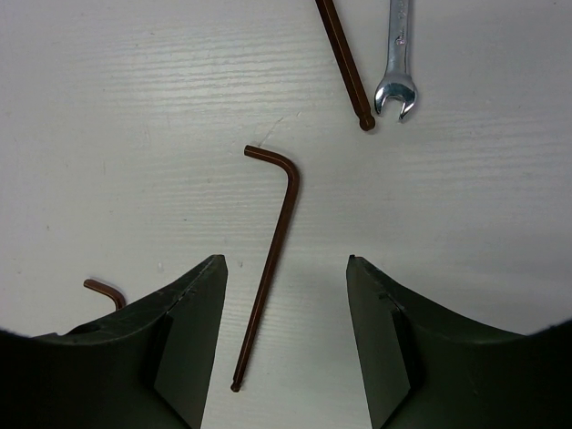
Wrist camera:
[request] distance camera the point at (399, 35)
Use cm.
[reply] Roughly 17.2 centimetres.
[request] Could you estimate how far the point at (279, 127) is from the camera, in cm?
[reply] Somewhere near 19.2 centimetres.
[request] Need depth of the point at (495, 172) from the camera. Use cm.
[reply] Roughly 17.1 centimetres.
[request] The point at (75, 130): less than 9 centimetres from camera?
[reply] Nope.
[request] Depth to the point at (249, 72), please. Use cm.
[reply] Around 19.2 centimetres.
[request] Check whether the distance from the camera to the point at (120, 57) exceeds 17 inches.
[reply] Nope.
